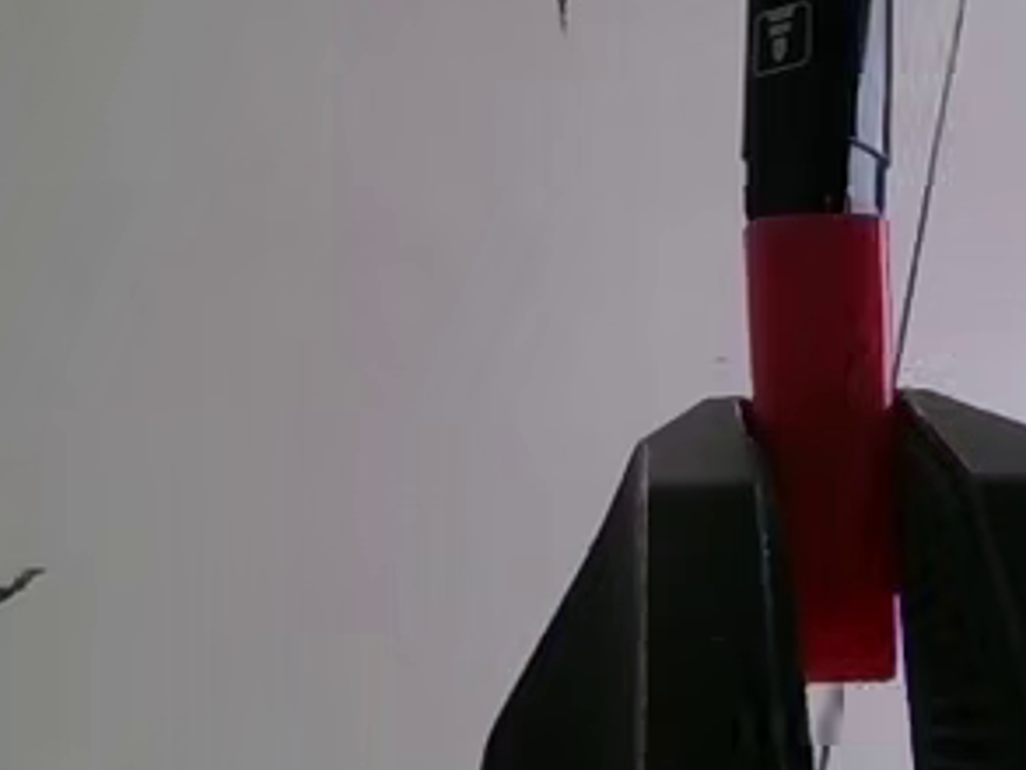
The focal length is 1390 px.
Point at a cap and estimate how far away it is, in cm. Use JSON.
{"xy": [821, 432], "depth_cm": 9.7}
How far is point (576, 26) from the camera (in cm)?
20.6
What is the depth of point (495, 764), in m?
0.067
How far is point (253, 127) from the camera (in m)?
0.161
